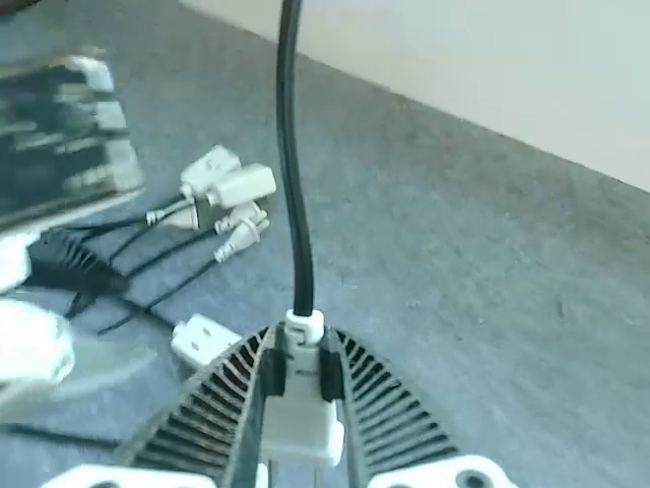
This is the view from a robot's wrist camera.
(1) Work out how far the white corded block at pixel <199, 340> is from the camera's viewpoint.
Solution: 0.301 m.
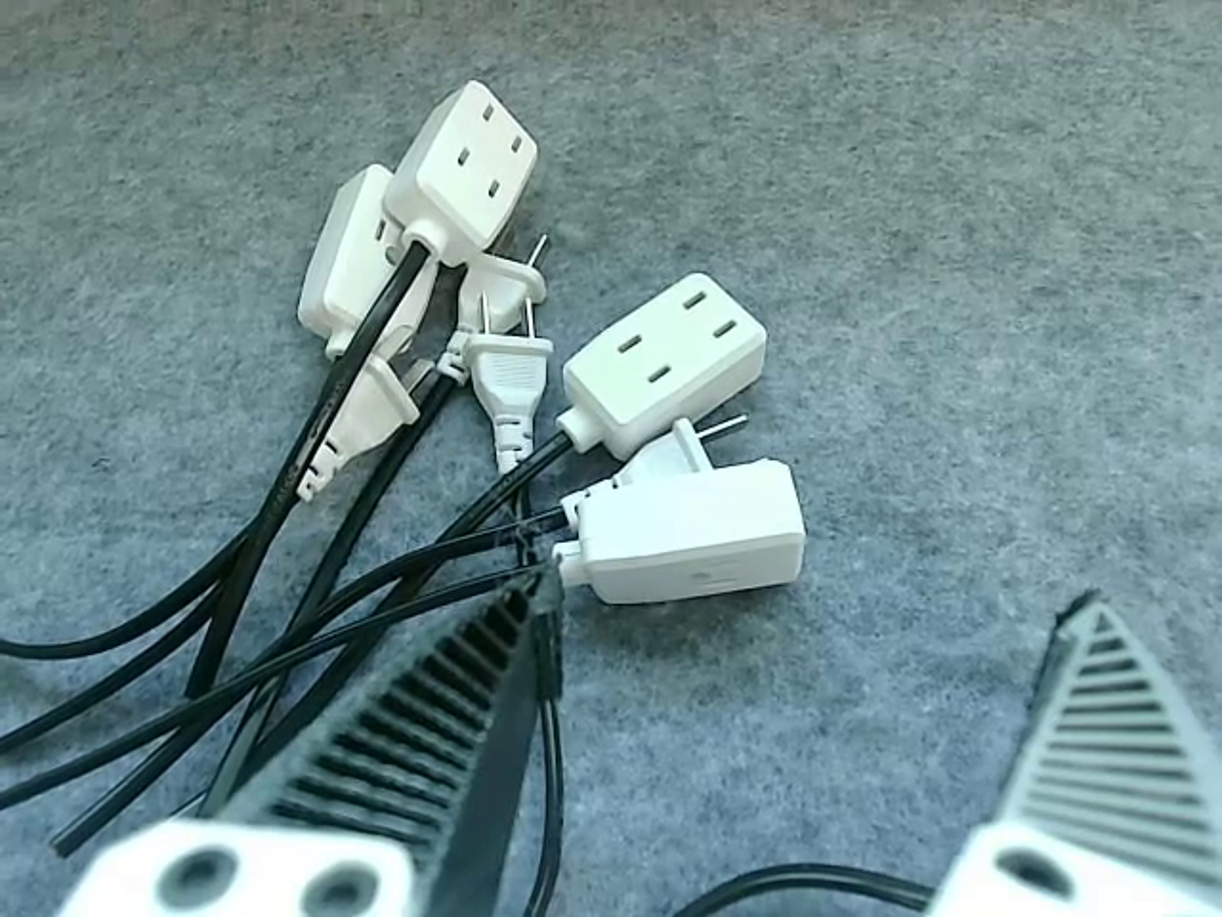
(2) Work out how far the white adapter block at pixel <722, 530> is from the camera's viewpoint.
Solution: 0.199 m.
